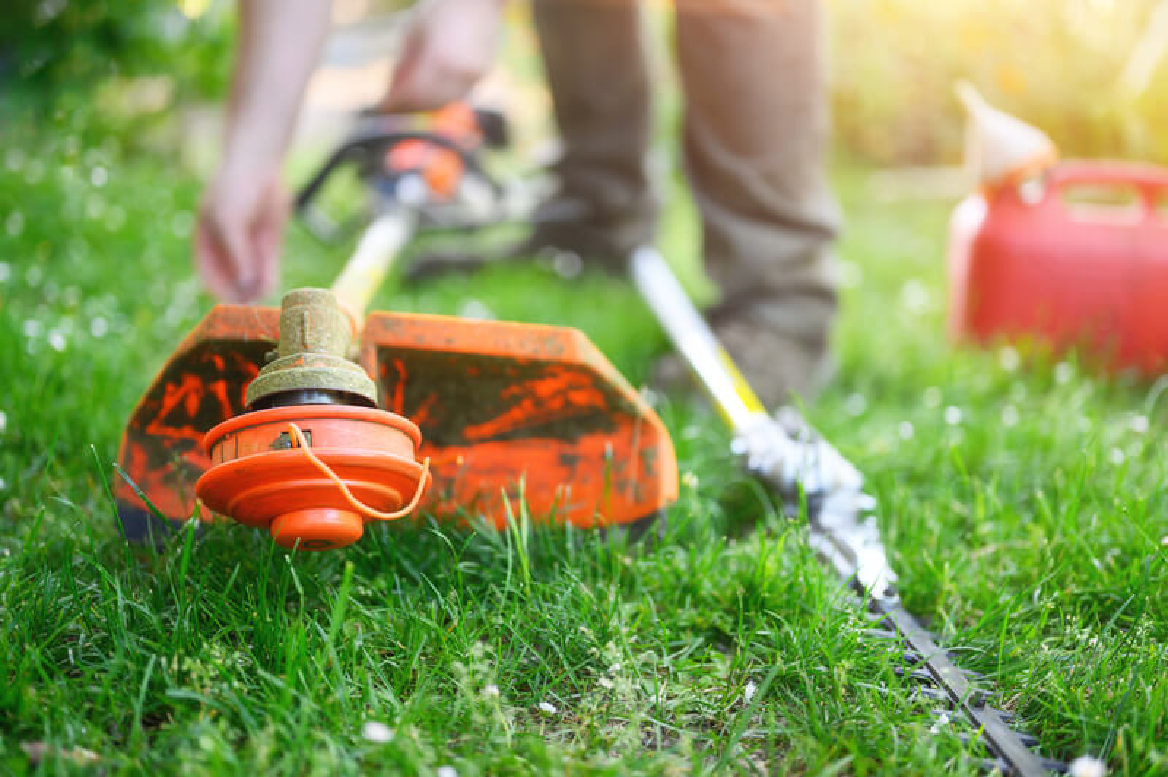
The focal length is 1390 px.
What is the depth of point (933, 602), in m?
0.821
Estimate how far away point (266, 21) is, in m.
0.925
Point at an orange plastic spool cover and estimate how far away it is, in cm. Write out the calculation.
Pixel: (310, 484)
Edge pixels: (199, 478), (427, 469)
Size in pixels = √((427 − 199)² + (478 − 469)²) = 228 px
True size ≈ 11.2 cm
Depth = focal length × true size / size in pixels = 1390 × 11.2 / 228 = 68.3 cm
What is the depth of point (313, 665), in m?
0.697
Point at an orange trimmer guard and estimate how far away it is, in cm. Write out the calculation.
Pixel: (454, 402)
Edge pixels: (135, 411), (665, 433)
Size in pixels = √((665 − 135)² + (433 − 411)²) = 530 px
True size ≈ 31.2 cm
Depth = focal length × true size / size in pixels = 1390 × 31.2 / 530 = 81.8 cm
